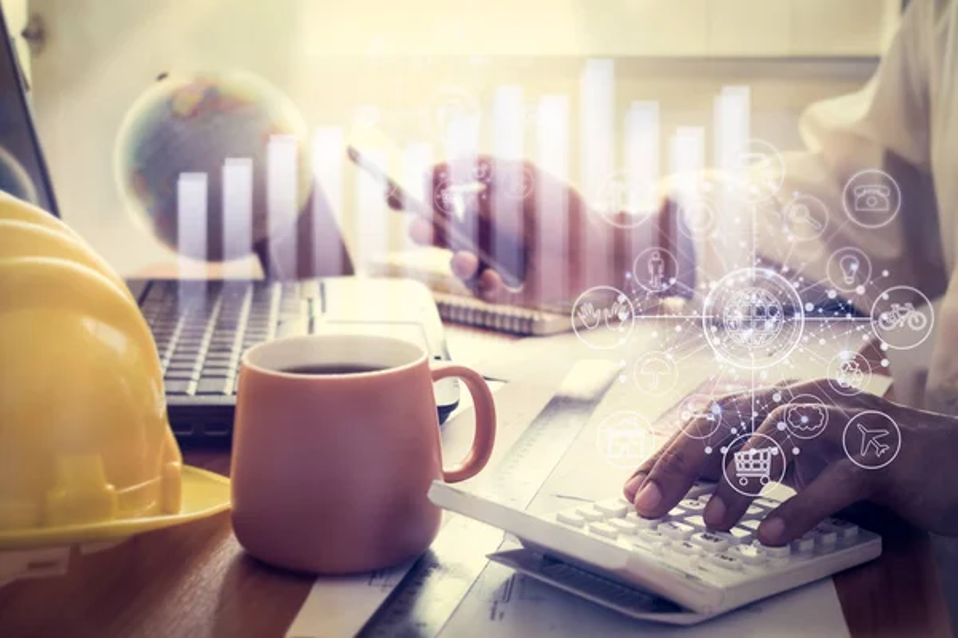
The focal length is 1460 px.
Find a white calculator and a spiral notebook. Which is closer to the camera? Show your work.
White calculator: pixel (663, 552), depth: about 70.2 cm
Spiral notebook: pixel (462, 297), depth: about 98.0 cm
Compare the depths: 70.2 < 98.0
Closer to the camera: white calculator
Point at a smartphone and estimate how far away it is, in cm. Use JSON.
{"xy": [451, 214], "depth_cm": 88.4}
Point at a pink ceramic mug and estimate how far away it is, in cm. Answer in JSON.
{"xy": [344, 450], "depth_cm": 69.7}
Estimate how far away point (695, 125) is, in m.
0.819
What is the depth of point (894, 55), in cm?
80.5
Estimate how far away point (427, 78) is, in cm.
85.5
